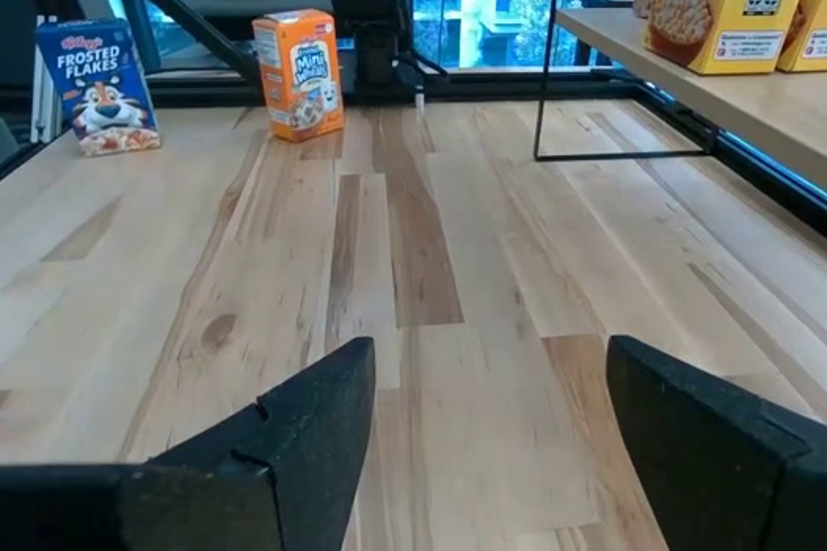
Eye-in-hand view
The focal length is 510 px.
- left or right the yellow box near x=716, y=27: right
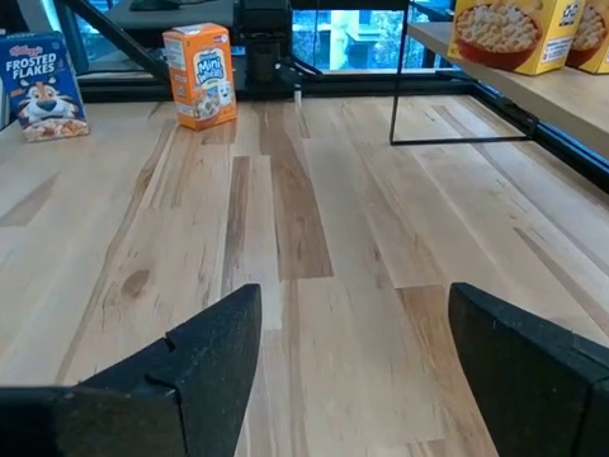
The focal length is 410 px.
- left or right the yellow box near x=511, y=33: right
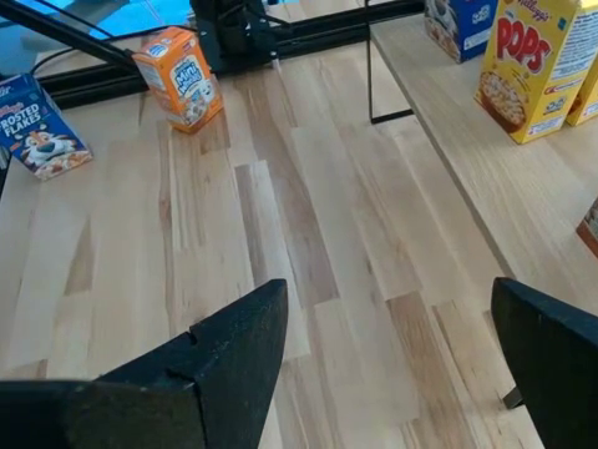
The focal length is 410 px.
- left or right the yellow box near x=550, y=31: right
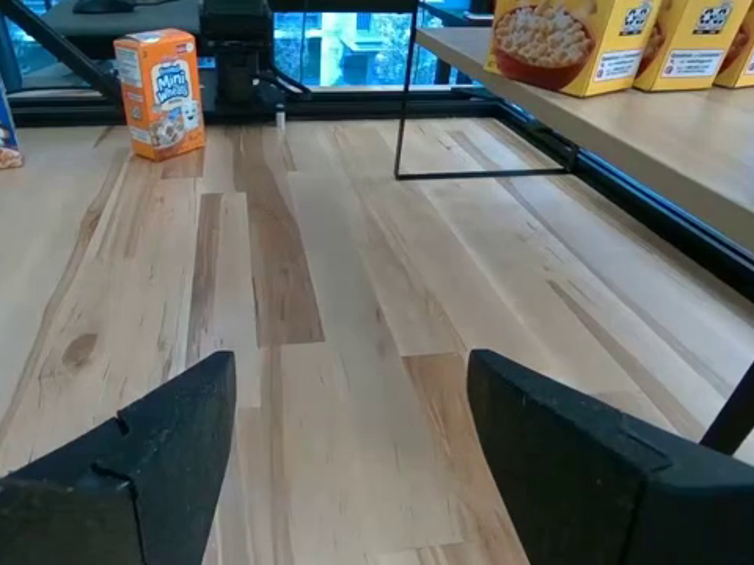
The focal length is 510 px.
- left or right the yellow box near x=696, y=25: right
